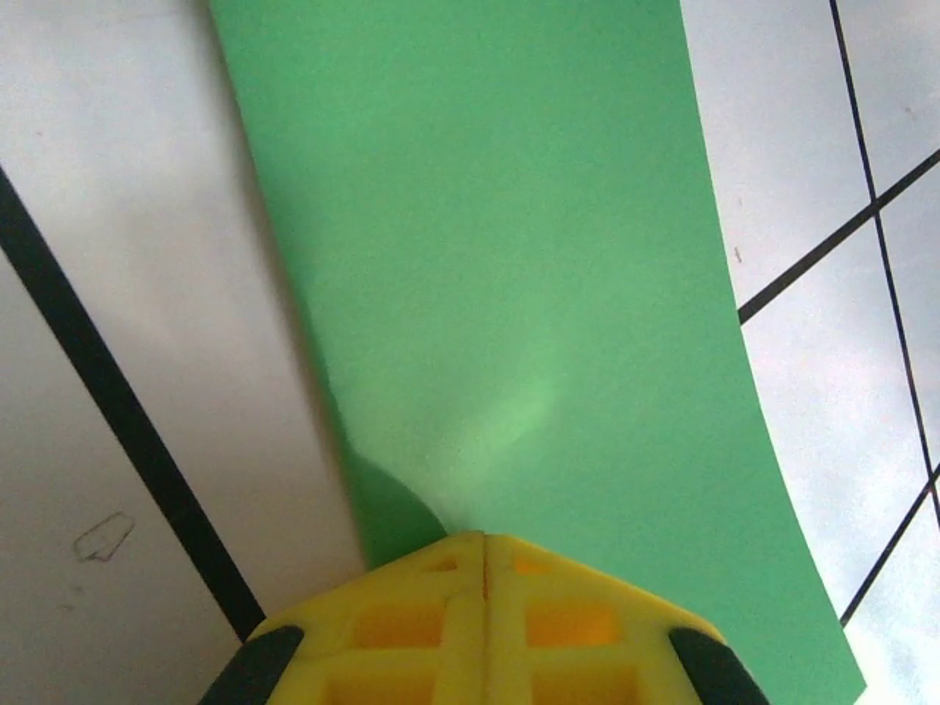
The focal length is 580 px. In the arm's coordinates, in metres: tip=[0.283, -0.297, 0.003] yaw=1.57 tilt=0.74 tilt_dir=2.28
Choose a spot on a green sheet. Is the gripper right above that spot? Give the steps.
Green sheet: at (485, 169)
Going straight down, the gripper lands at: (470, 564)
Gap right in the picture ≈ 0.002 m
Gap up in the picture ≈ 0.065 m
Picture right, in the arm's axes = (cos(yaw), sin(yaw)) = (cos(1.57), sin(1.57)) = (0.001, 1.000)
Picture up, in the arm's axes = (-sin(yaw), cos(yaw)) = (-1.000, 0.001)
Move = gap right * picture right + gap up * picture up = 0.002 * (0.001, 1.000) + 0.065 * (-1.000, 0.001) = (-0.065, 0.002) m
Target = tip + move = (0.283, -0.297) + (-0.065, 0.002) = (0.218, -0.295) m
Length of the move = sqrt((-0.065)^2 + 0.002^2) = 0.065 m
Lined up (within 0.02 m)? 0.065 >= 0.02, so no
